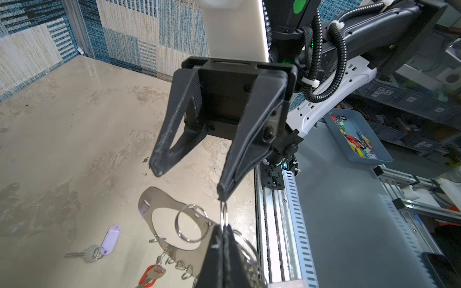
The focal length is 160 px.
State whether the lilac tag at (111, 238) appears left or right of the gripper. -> left
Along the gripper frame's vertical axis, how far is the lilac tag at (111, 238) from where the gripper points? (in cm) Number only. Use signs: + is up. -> -21.0
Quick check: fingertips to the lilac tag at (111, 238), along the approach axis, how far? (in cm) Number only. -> 13.3
